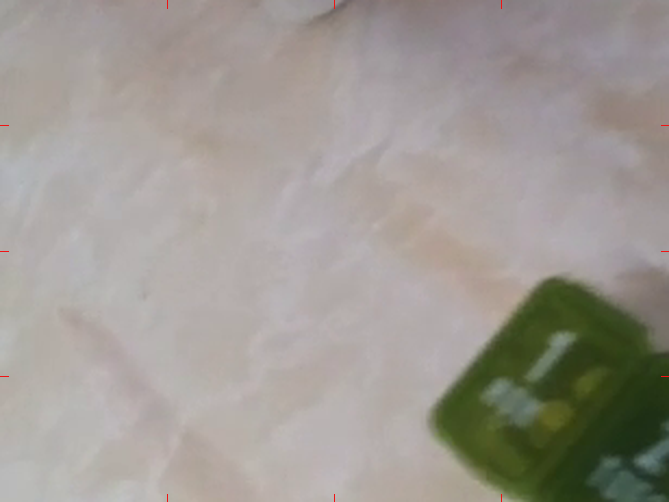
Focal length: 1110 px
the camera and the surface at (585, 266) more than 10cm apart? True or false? True.
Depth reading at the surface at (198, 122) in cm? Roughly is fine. 33cm.
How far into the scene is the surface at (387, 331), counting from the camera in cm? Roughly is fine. 26cm.
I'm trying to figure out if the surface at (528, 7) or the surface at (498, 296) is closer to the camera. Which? The surface at (498, 296).
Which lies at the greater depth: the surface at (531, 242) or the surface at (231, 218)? The surface at (231, 218).
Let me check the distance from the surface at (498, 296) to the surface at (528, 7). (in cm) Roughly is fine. 9cm.
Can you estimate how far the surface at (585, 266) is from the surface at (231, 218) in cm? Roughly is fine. 10cm.
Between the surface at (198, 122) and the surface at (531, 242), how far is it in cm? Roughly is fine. 12cm.
